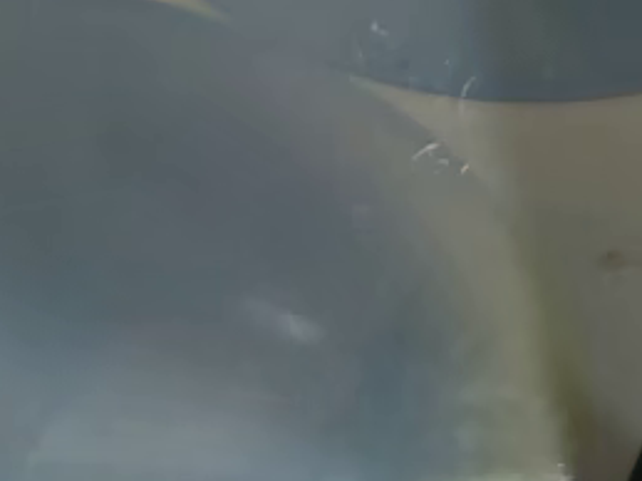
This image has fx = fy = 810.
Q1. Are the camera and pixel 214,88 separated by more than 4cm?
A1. Yes

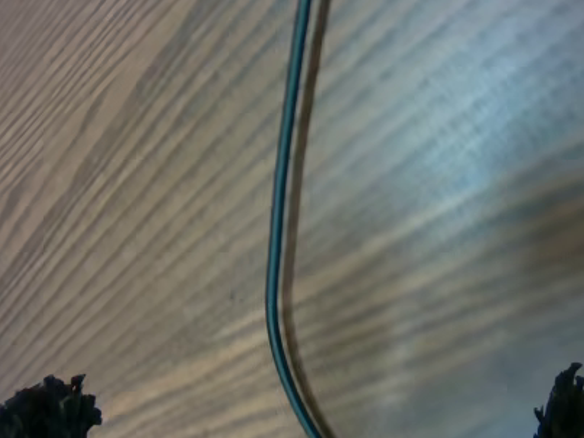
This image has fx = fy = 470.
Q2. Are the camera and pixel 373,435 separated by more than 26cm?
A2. No

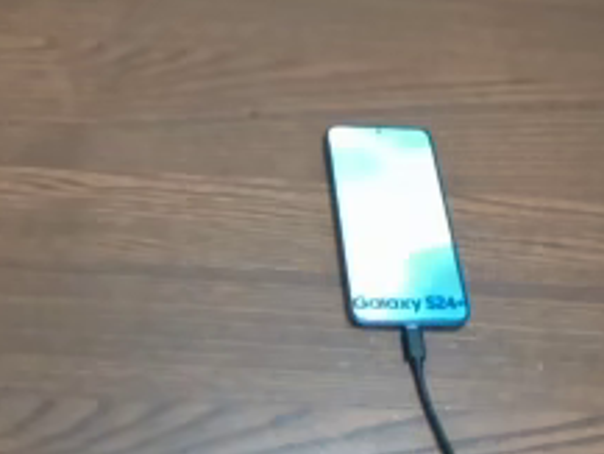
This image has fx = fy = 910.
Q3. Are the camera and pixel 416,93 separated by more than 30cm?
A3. Yes

